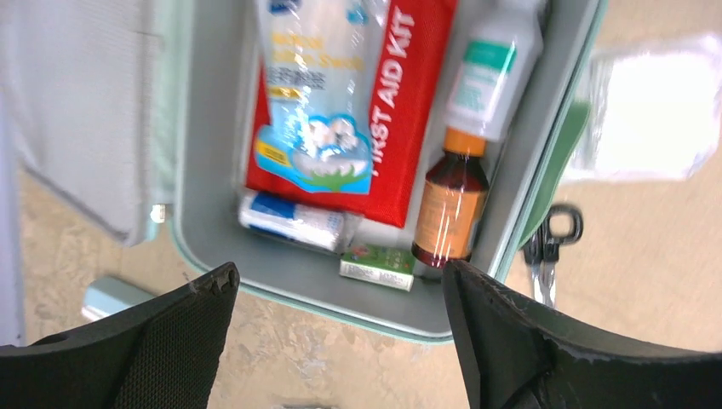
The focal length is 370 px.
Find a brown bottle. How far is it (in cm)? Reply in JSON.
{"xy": [457, 182], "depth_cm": 24.4}
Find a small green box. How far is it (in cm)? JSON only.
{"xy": [380, 264], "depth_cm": 28.3}
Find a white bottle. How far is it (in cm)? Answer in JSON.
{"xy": [505, 46], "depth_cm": 21.2}
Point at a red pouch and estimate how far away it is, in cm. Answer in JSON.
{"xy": [420, 19], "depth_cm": 24.0}
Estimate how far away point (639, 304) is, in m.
0.298
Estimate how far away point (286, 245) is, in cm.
30.6
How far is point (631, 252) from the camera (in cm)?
28.7
